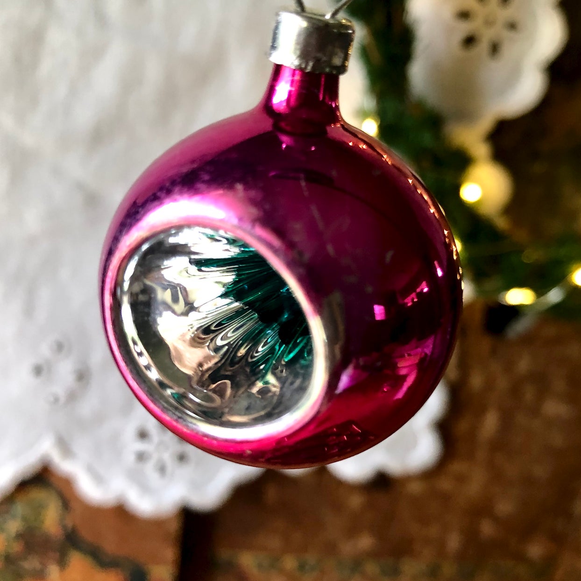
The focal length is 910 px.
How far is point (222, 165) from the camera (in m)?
0.11
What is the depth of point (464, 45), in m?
0.19
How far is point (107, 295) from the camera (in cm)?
12.4
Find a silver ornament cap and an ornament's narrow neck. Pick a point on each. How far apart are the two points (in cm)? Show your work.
Silver ornament cap: pixel (312, 42), depth ≈ 12.1 cm
Ornament's narrow neck: pixel (302, 100), depth ≈ 12.4 cm
Difference across the image ≈ 0.7 cm
Depth difference = 12.4 - 12.1 = 0.3 cm
Total distance = √(difference across the image² + depth difference²) = √(0.7² + 0.3²) = 0.8 cm
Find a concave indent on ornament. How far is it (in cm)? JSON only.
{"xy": [217, 333], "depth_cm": 13.2}
